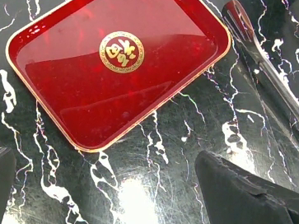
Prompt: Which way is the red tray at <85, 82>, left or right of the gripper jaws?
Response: left

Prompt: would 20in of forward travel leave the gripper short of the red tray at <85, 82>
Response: Nope.

